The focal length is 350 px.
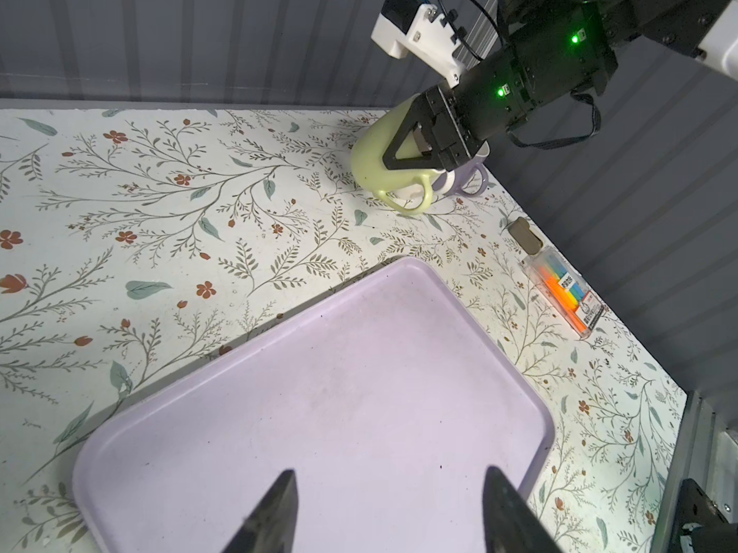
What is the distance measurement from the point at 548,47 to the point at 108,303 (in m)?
0.389

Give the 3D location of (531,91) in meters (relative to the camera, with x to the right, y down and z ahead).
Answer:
(0.131, -0.139, 0.279)

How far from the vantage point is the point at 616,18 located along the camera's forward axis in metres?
0.228

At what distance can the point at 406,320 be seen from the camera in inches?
15.95

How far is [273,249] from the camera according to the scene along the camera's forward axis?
1.279 ft

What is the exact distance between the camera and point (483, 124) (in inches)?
12.08

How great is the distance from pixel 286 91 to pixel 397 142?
29.4cm

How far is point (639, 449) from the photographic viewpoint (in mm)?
446

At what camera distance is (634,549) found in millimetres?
359

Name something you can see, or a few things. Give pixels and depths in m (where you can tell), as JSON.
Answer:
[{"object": "pale green mug", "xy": [379, 156], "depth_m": 0.395}, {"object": "lilac tray", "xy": [322, 380], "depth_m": 0.324}, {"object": "purple mug", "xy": [460, 180]}]

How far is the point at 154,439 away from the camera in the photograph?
251 millimetres

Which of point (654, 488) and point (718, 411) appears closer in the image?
point (654, 488)

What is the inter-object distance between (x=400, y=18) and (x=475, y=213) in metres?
0.355

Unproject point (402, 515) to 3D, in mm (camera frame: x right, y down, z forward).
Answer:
(28, 187, 286)

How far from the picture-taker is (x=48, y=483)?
0.727 ft

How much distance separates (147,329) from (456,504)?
11.85 inches

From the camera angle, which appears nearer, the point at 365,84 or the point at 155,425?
the point at 155,425

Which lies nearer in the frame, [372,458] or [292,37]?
[372,458]
